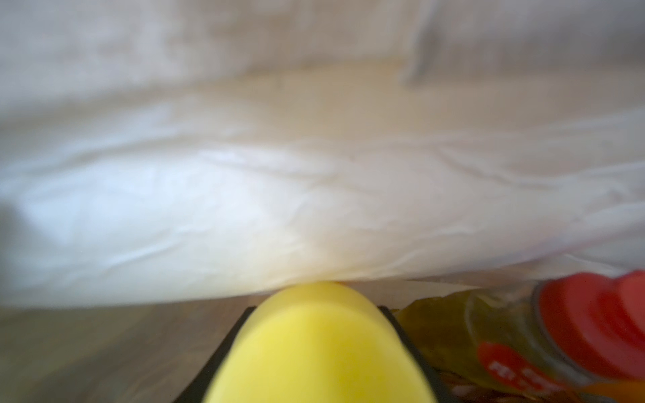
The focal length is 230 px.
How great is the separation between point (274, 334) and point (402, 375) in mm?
35

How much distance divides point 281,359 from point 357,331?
21 mm

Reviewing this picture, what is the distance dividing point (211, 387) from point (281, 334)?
21mm

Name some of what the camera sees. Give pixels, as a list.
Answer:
- greenish bottle (489, 335)

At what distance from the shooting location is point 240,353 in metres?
0.06

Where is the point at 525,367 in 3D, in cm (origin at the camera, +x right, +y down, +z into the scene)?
(8.7, 6.7, 9.3)

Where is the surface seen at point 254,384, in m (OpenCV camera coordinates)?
(-0.015, 0.044, 0.055)

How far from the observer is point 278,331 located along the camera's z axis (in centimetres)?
6.1

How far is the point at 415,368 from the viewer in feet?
0.20

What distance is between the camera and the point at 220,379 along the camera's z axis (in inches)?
2.27

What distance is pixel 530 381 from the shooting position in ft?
0.30

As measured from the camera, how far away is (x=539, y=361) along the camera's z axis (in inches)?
3.50

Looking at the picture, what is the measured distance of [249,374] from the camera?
57 mm

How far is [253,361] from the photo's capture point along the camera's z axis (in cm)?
5.9
